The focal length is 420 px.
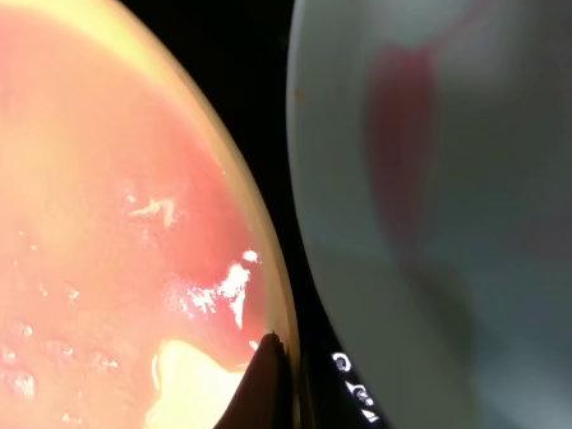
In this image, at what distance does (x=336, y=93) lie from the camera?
0.282ft

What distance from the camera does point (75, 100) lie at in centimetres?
10.0

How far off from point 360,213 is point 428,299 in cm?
2.4

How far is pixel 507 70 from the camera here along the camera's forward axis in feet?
0.261

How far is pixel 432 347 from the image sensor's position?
92 mm

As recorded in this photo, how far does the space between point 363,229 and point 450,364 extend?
0.117ft

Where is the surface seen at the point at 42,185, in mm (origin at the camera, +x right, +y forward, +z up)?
(-64, 107, 8)

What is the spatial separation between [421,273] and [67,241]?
0.090 m

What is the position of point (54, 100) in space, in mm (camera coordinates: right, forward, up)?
(-57, 101, 28)

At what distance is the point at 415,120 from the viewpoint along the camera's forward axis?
84 mm

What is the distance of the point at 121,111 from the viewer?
3.85 inches

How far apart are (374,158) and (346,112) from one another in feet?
0.037

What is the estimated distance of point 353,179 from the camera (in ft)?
0.292

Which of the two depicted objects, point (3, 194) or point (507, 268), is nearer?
point (507, 268)

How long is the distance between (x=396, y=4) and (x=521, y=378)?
8.3 cm

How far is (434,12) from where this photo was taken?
8.0 centimetres

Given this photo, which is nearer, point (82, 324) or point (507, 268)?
point (507, 268)

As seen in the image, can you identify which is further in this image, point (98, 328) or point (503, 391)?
point (98, 328)

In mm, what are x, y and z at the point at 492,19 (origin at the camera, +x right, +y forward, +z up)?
(39, 78, 37)

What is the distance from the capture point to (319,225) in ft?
0.302

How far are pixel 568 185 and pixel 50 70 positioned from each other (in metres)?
0.118
